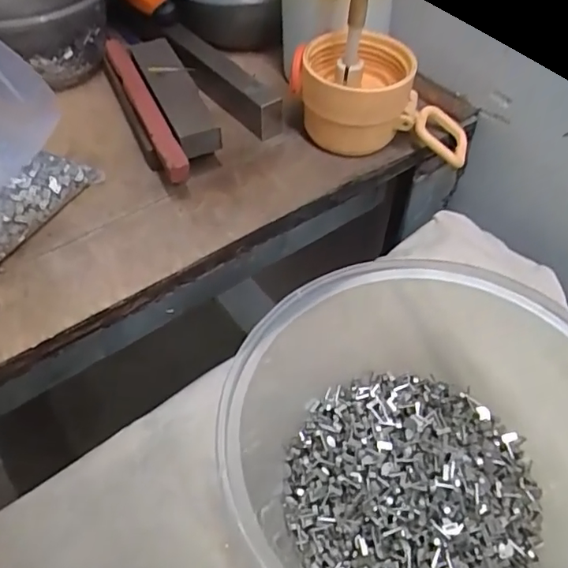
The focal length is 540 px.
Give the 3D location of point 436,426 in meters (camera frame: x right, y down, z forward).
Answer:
(0.064, 0.059, 0.227)

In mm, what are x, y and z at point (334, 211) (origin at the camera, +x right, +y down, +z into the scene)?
(30, -44, 330)

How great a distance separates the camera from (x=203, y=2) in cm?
36.5

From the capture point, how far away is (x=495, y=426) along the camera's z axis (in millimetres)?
238

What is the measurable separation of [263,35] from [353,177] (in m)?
0.157

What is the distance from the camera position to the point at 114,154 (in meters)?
0.334

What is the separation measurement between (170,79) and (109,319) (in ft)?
0.532

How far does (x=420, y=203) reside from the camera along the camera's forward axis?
0.373 m

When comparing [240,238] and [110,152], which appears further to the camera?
[110,152]

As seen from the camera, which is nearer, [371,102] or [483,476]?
[483,476]

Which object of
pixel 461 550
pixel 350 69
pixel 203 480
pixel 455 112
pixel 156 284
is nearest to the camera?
pixel 461 550

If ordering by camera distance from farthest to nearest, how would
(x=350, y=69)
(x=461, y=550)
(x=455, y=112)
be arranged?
(x=455, y=112)
(x=350, y=69)
(x=461, y=550)

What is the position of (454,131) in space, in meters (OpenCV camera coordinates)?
(0.106, -0.095, 0.338)

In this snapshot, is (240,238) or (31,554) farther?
(240,238)

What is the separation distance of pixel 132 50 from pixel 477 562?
341mm

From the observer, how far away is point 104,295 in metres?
0.266

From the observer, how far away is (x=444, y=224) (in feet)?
1.094

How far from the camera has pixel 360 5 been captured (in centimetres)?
28.3

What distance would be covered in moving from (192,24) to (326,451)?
12.09 inches

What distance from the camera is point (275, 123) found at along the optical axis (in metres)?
0.349

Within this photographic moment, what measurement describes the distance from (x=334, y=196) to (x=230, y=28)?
0.542 ft

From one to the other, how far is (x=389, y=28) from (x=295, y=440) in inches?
10.47

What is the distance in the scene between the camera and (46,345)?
254 millimetres
